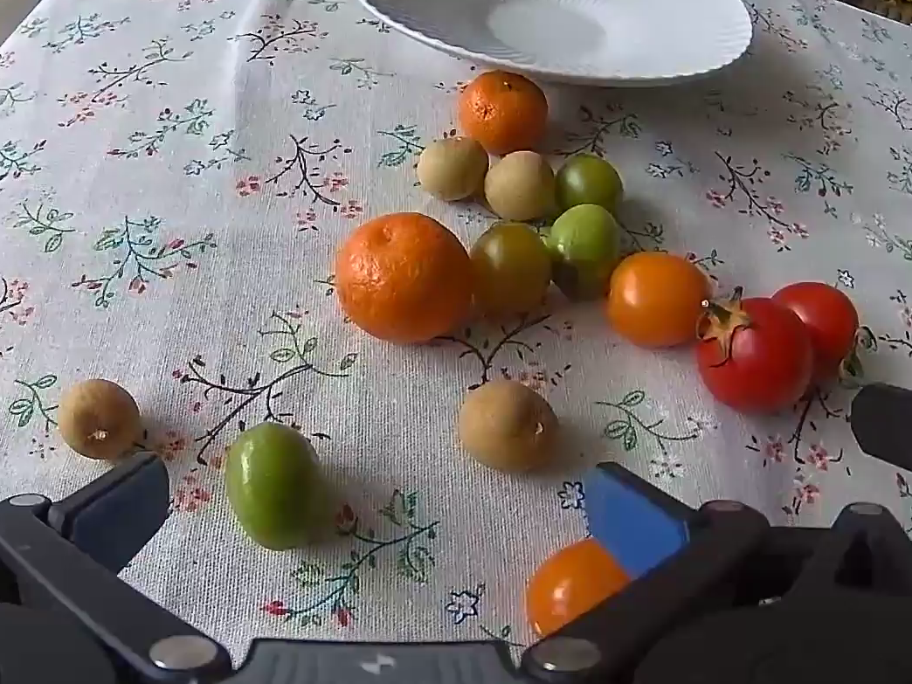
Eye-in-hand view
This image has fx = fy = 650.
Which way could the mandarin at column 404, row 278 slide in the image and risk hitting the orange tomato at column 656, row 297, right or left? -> right
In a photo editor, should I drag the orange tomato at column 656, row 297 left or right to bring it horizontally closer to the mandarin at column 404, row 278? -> left
